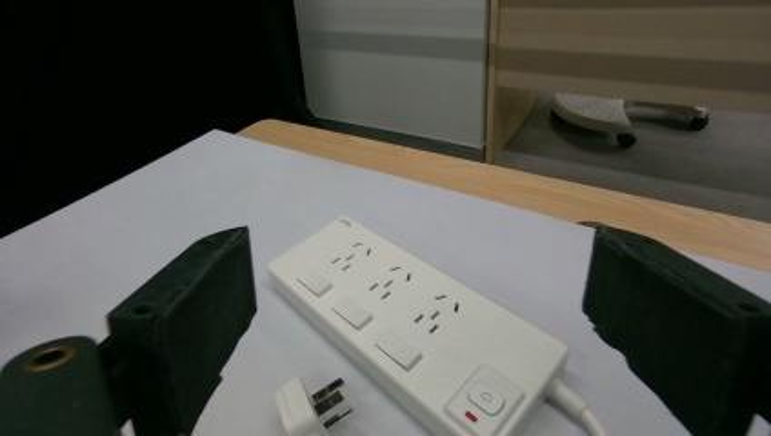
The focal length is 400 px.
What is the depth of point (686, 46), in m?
1.116
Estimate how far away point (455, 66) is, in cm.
147.2
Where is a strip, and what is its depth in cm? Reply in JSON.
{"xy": [410, 318], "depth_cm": 26.3}
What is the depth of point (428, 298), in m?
0.275
